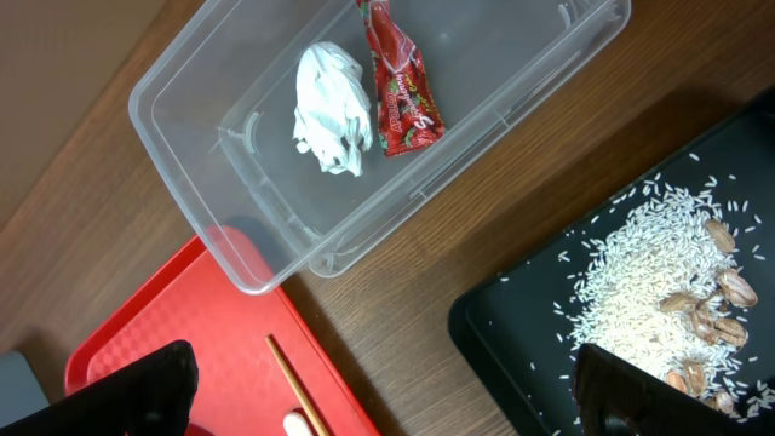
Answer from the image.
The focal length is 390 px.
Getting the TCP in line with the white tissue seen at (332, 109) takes 1.7 inches left and 0.7 inches up.
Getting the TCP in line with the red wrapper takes 0.7 inches right and 0.5 inches up.
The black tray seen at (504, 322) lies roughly 9.3 inches from the fingertips.
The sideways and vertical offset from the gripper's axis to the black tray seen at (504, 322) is 3.7 inches right and 5.2 inches down.
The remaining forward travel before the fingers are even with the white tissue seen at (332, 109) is 9.9 inches.
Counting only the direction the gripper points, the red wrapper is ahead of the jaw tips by 9.3 inches.
